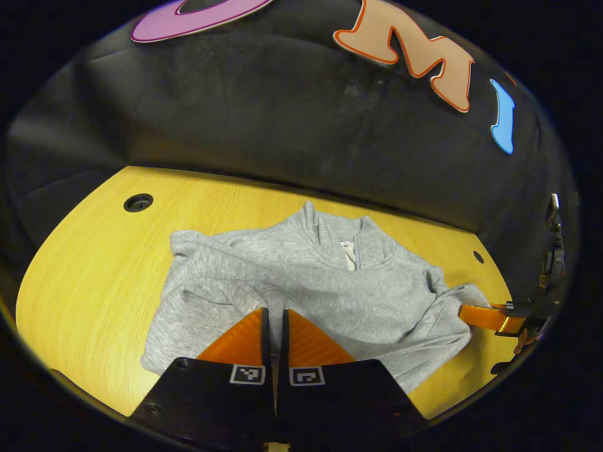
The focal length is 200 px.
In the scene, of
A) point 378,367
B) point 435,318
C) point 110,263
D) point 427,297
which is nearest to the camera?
point 378,367

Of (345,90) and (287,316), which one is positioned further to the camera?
(345,90)

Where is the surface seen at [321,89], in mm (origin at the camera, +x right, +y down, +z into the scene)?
(37, -226, 230)

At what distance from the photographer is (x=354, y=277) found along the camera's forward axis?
0.22 metres

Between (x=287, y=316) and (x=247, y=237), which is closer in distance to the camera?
(x=287, y=316)

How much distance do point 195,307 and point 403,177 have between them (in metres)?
0.40

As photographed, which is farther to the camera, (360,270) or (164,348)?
(360,270)

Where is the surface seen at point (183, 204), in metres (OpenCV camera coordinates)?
(-0.175, -0.038, 0.261)

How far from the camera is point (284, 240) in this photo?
0.24 meters

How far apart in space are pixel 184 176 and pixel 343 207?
0.31 meters

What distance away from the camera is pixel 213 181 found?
1.085ft

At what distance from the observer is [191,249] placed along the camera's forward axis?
16.3cm

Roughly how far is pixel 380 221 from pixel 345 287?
0.711ft

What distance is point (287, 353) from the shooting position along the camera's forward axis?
0.08 m

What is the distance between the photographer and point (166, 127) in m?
0.25

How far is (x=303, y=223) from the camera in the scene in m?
0.27

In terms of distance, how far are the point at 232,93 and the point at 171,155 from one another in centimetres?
17.3

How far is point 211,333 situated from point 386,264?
23.1 centimetres

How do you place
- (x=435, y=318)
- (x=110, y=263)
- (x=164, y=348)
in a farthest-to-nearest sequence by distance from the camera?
(x=435, y=318) → (x=110, y=263) → (x=164, y=348)

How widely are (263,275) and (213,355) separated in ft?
0.35

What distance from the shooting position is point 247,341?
88mm

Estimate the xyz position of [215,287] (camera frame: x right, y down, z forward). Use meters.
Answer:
(-0.069, 0.057, 0.145)

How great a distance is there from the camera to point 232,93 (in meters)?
0.22
